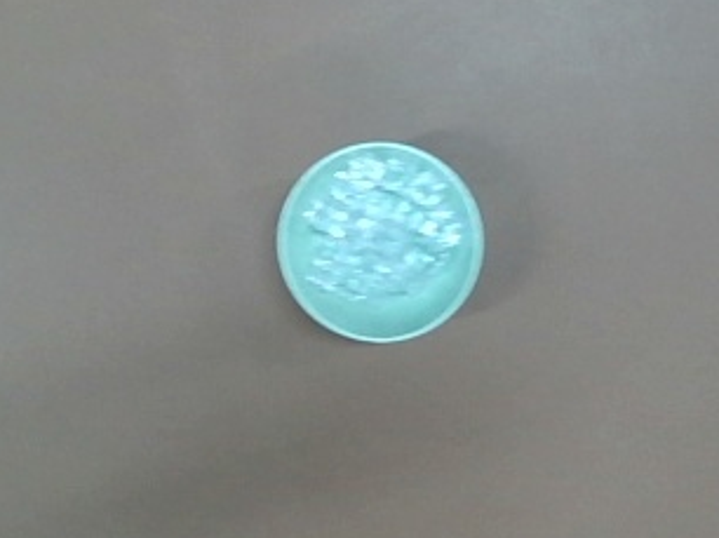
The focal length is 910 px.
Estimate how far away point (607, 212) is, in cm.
65.7
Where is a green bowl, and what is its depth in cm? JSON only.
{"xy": [381, 318], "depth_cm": 63.7}
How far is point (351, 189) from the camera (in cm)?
62.8
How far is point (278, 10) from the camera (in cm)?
64.0
